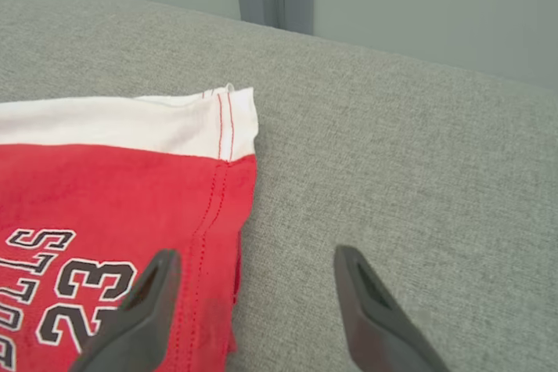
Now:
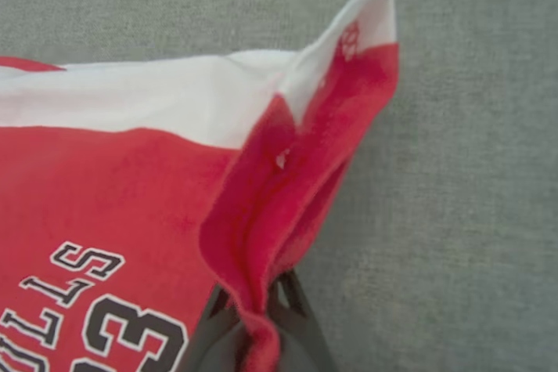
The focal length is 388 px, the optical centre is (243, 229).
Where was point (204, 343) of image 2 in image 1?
on the gripper
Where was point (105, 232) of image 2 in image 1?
moved
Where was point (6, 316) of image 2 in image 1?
moved
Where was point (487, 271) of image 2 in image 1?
out of view
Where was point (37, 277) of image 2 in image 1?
moved
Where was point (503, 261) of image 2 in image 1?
out of view
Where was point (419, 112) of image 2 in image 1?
out of view
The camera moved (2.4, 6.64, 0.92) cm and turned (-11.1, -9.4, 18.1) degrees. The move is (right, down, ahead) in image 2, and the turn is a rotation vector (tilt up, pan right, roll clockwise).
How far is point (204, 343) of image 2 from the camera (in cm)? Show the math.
Match in image 1: it moves with the camera, so can't triangulate
Depth ≈ 7.2 cm
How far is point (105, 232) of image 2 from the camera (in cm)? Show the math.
Match in image 1: it moved, so can't triangulate
Depth ≈ 12.4 cm
